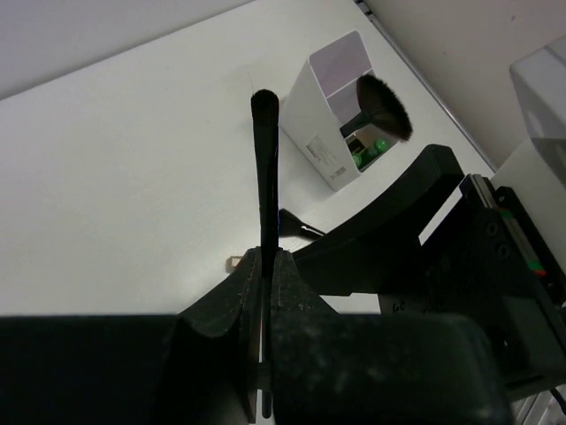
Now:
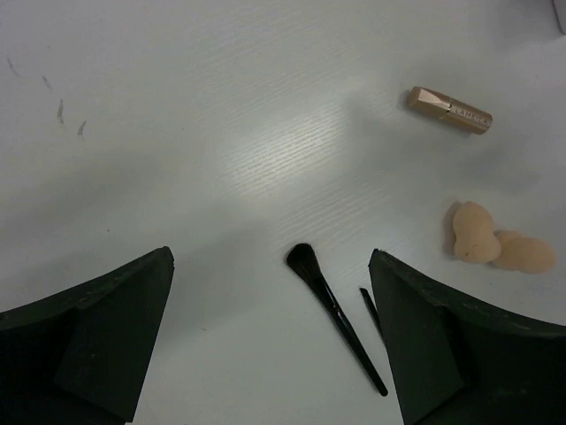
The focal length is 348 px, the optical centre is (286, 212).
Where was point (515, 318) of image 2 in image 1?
on the gripper
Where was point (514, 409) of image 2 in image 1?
on the gripper
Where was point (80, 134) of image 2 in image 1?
out of view
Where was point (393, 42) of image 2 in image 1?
[208, 231]
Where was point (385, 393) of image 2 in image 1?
out of view
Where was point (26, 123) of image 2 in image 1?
out of view
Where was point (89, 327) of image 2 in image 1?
on the gripper
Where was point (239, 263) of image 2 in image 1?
out of view
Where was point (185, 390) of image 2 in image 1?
out of view
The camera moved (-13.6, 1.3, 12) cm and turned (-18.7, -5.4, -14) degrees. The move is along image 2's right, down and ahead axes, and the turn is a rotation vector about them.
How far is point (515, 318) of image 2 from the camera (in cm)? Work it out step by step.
In image 1: it moves with the camera, so can't triangulate
Depth by eye ≈ 7.7 cm
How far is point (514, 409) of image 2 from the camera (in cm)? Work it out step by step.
In image 1: it moves with the camera, so can't triangulate
Depth by eye ≈ 6.1 cm
